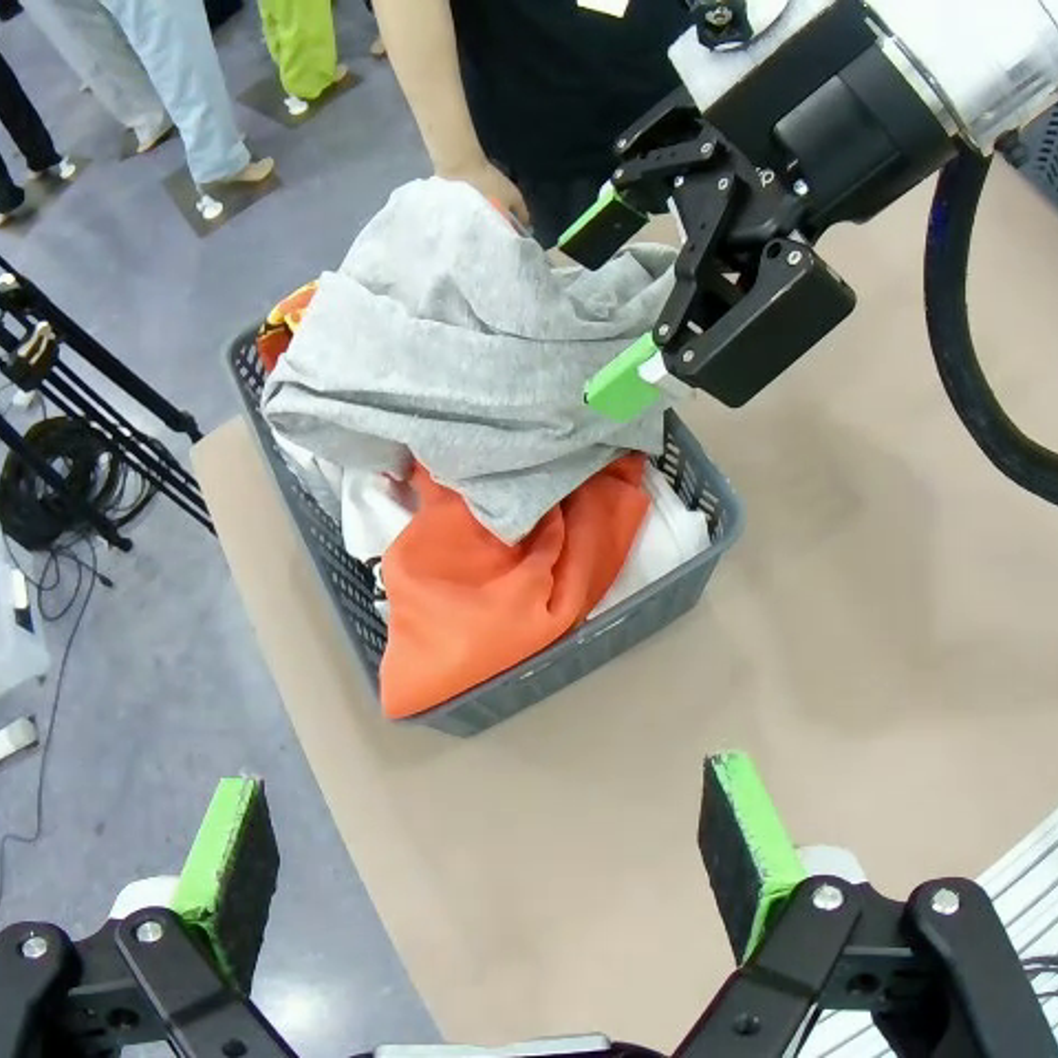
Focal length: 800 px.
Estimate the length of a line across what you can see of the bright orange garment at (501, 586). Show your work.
Physical span: about 12.5 cm
Endpoints: (387, 594), (614, 580)
Apparent span = sqrt((614 - 387)^2 + (594 - 580)^2) = 227 px
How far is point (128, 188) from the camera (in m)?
2.241
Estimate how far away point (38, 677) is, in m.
1.600
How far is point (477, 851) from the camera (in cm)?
48.6
